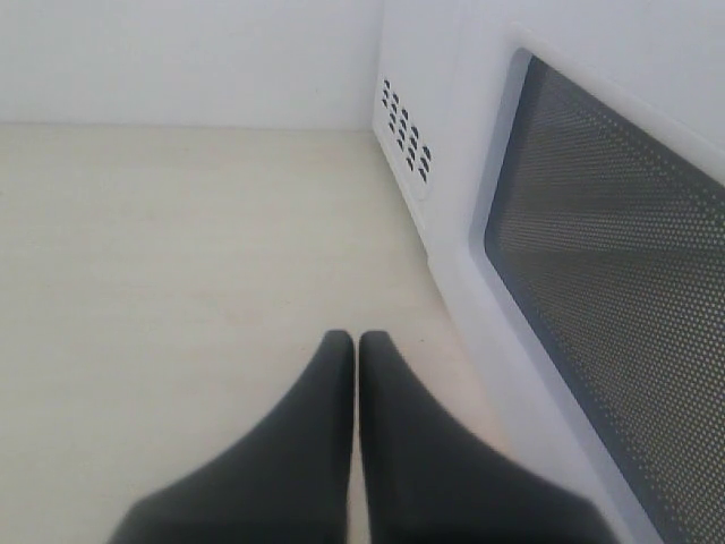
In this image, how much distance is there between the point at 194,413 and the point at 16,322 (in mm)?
145

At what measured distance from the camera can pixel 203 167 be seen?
565mm

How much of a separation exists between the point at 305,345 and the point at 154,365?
9.5 cm

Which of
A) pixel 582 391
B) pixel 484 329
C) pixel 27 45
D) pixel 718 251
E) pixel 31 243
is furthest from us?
pixel 27 45

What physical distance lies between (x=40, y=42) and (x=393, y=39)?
1.145 ft

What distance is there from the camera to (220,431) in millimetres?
314

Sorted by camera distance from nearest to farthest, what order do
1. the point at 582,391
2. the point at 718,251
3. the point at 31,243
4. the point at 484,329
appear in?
the point at 718,251
the point at 582,391
the point at 484,329
the point at 31,243

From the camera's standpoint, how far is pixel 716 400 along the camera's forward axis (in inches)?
7.40

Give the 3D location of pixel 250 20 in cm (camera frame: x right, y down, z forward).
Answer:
(-11.1, -22.9, 56.9)

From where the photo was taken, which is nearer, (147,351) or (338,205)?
(147,351)

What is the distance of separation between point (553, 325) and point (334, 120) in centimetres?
43.2

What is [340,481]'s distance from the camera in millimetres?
61

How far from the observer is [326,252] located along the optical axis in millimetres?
462

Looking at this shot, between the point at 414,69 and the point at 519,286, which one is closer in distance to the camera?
the point at 519,286

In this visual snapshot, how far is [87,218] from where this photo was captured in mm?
473

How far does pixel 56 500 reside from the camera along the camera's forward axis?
275 mm

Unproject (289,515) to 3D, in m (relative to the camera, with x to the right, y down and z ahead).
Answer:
(-0.007, 0.025, 0.052)

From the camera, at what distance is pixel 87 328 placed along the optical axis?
37.1 cm

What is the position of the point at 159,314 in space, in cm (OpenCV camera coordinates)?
(-13.9, 4.7, 38.6)

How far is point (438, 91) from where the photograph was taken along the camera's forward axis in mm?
414

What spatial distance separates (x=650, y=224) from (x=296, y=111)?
483 millimetres

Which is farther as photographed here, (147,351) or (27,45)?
(27,45)

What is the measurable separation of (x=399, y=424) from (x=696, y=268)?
0.532 ft
